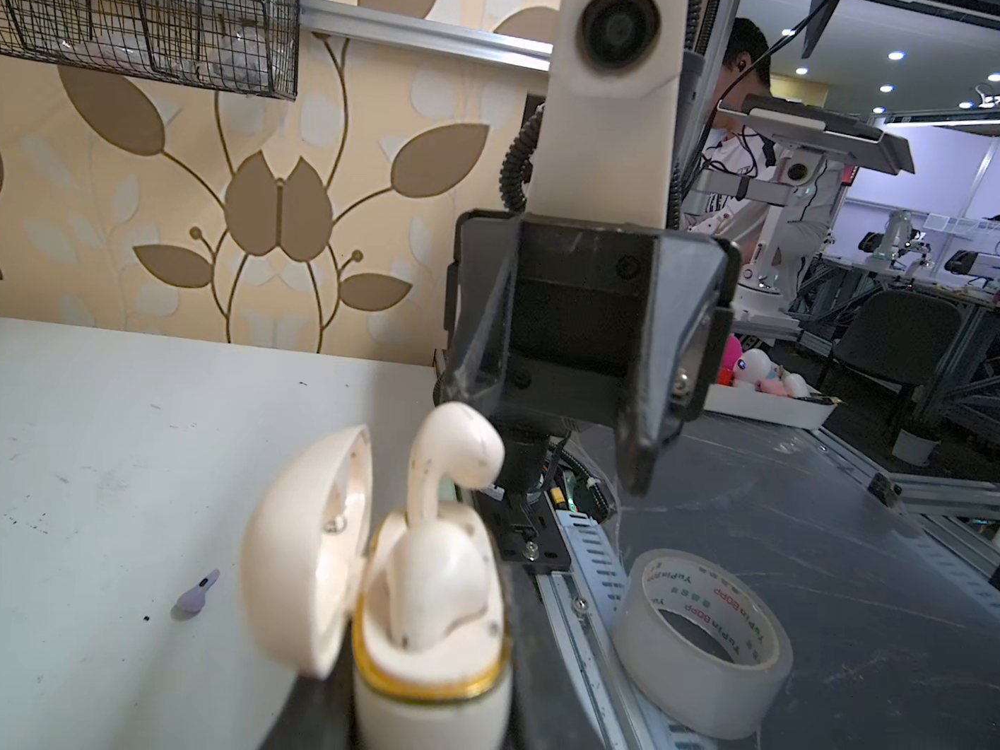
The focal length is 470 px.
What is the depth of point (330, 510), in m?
0.071
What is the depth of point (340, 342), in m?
0.748
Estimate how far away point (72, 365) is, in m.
0.552
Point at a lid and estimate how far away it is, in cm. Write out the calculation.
Position in the image: (309, 518)
Edges: (244, 536), (362, 555)
Apparent size = sqrt((362 - 244)^2 + (555 - 536)^2) = 120 px
True size ≈ 1.8 cm
Distance = focal length * true size / apparent size = 470 * 1.8 / 120 = 7.0 cm
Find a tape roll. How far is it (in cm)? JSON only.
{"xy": [710, 692], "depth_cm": 27.5}
